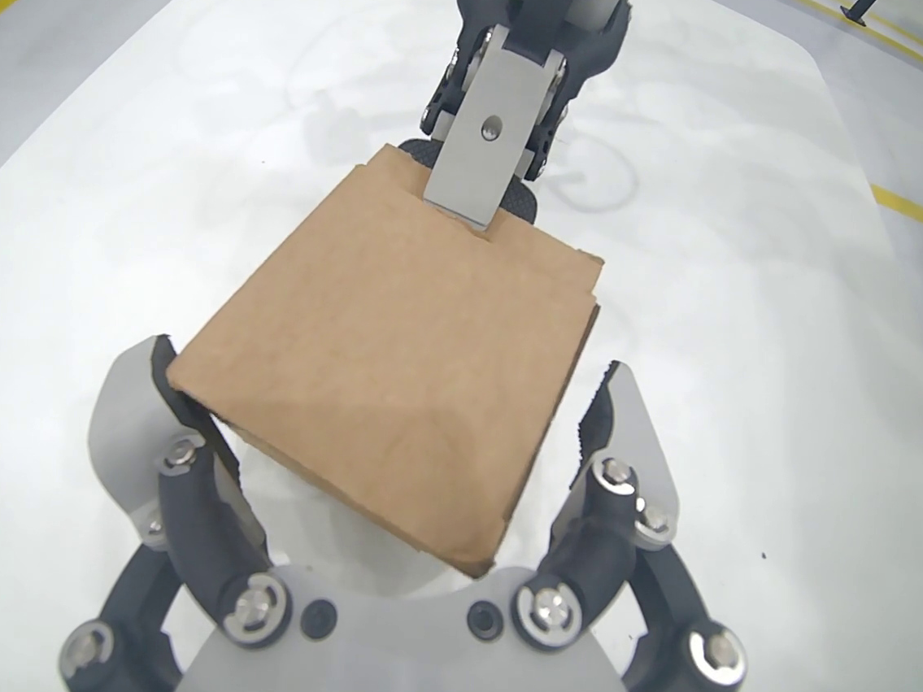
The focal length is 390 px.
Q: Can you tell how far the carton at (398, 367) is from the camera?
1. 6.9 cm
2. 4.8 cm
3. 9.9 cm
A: 3
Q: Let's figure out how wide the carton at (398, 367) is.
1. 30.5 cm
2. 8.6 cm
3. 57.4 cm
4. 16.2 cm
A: 2
